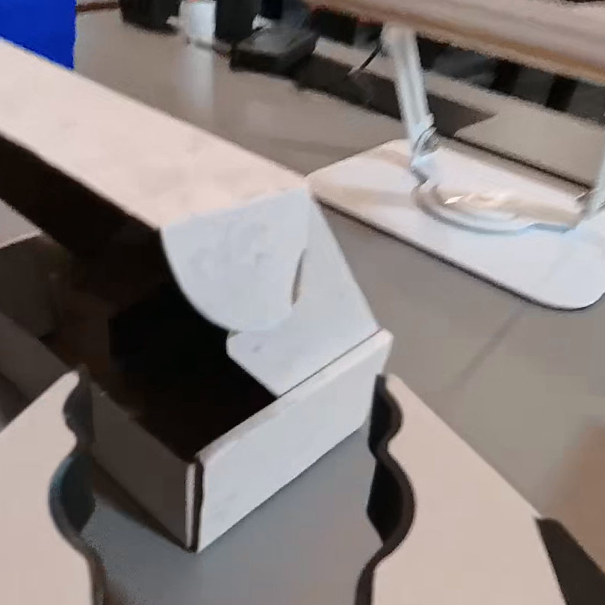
What's the length of the vector from the mailer box at (216, 406) to the stand at (519, 205)?
Answer: ~31.3 cm
What's the length of the vector from pixel (180, 385) to pixel (257, 582)?
Answer: ~10.7 cm
What's the length of the vector from pixel (570, 272) to pixel (314, 347)?
Answer: ~27.1 cm
What's the length of the vector from pixel (543, 135) to pixel (245, 96)?
Answer: ~29.6 cm
What distance is the stand at (519, 205) from the camera at?
Answer: ~48.8 cm
Looking at this photo, what's the depth of the mailer box at (216, 406)?
Answer: ~27.1 cm
Between pixel (314, 347) and pixel (245, 96), which is further from where the shot was taken?
Answer: pixel (245, 96)
I want the one farther from the camera, pixel (180, 385) or pixel (256, 196).
Answer: pixel (180, 385)
